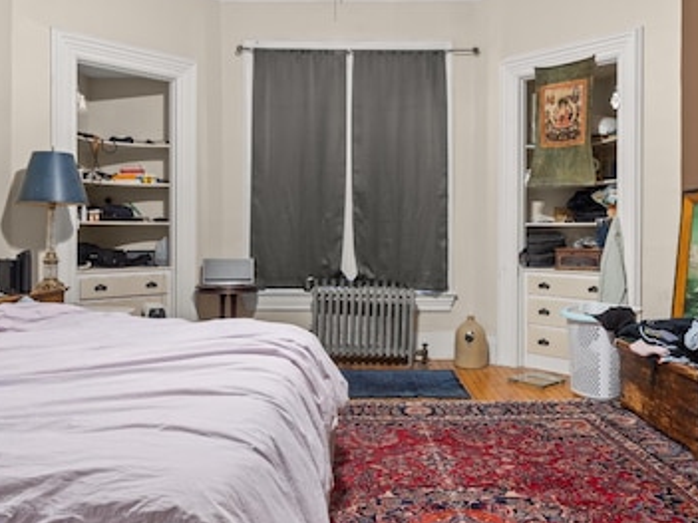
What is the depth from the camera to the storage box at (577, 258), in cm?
421.1
